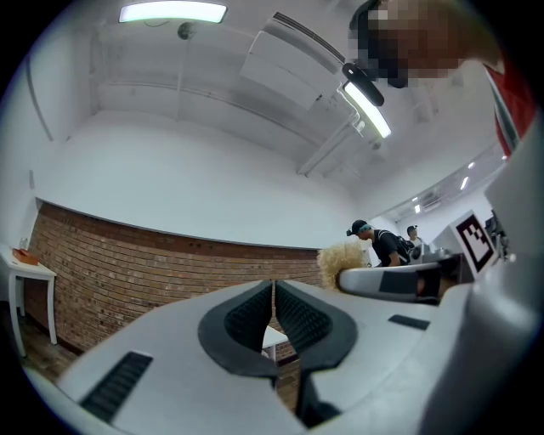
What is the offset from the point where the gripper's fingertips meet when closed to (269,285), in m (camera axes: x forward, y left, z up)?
(-0.007, 0.010, -0.006)

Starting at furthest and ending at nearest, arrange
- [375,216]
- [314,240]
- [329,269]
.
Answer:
[375,216], [314,240], [329,269]

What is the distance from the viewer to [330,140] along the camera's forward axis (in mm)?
1778

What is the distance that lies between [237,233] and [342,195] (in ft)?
9.265

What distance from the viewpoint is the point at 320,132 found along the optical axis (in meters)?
2.092

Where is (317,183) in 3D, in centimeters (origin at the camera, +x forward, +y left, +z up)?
(252.8, -93.2, 71.6)

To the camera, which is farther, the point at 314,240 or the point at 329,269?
the point at 314,240

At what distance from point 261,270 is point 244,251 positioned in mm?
298

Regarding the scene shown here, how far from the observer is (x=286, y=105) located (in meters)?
1.664

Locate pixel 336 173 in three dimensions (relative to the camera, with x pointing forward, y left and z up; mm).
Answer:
(2809, -1529, 1055)

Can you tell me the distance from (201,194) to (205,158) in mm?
545

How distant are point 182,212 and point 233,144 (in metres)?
1.326

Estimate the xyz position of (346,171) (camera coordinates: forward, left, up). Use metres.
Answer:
(2.756, -1.787, 1.125)

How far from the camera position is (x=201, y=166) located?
136.9 cm

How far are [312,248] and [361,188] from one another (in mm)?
2535

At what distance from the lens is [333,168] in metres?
2.682

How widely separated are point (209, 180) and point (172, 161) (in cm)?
51.3

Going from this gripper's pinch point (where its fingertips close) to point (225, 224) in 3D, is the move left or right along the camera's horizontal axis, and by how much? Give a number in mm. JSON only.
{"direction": "left", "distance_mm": 484}

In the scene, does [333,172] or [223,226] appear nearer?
[223,226]

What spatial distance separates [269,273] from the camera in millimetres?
1428

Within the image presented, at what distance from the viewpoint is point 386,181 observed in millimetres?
2483

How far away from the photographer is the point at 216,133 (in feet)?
5.545

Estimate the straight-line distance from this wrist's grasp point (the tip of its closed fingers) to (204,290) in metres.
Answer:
1.290

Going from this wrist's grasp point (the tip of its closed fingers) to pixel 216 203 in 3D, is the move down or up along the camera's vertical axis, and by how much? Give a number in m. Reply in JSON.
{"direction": "up", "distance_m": 0.204}

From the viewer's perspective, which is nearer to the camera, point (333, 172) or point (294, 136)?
point (294, 136)

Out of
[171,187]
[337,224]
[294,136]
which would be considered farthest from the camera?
[337,224]

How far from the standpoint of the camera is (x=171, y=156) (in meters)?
1.200
